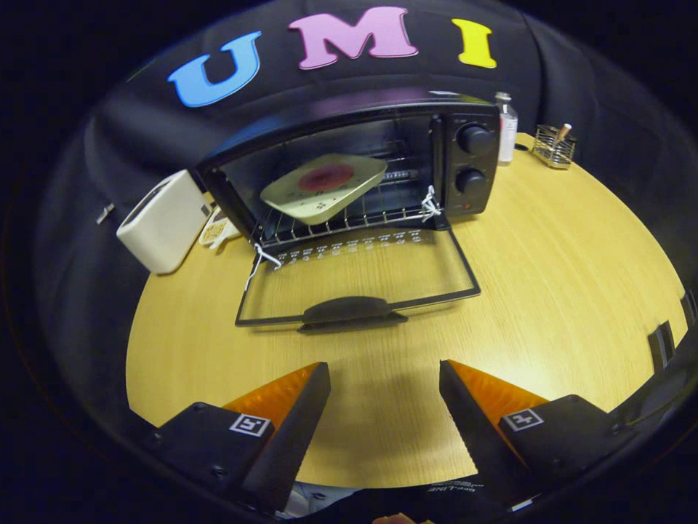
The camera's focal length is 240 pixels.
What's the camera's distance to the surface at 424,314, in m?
Depth: 0.240 metres.
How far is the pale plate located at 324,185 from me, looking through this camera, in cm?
Roughly 30.2 centimetres.
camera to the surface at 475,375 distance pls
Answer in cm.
About 10.6 centimetres.
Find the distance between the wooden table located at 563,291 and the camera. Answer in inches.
The camera is 7.8 inches from the wooden table located at 563,291.
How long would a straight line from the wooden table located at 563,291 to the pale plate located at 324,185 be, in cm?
It comes to 34.4 centimetres.
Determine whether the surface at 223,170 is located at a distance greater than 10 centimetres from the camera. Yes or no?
yes
